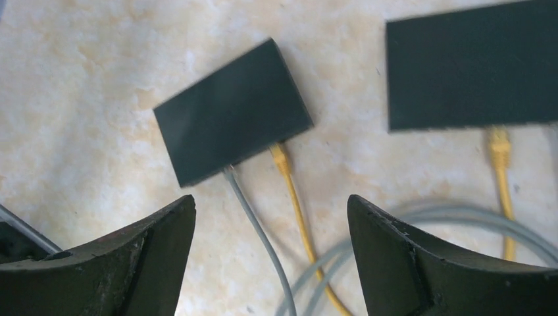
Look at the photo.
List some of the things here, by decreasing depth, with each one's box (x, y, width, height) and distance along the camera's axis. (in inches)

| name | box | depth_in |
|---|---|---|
| gray cable | [224, 168, 73, 148] | 12.3 |
| black rectangular box | [154, 40, 159, 147] | 11.4 |
| yellow ethernet cable | [270, 144, 82, 172] | 11.2 |
| gray cable | [303, 249, 50, 67] | 11.0 |
| gray cable | [293, 205, 265, 110] | 10.0 |
| yellow ethernet cable | [489, 127, 26, 134] | 9.1 |
| black rectangular box | [386, 0, 172, 130] | 8.8 |

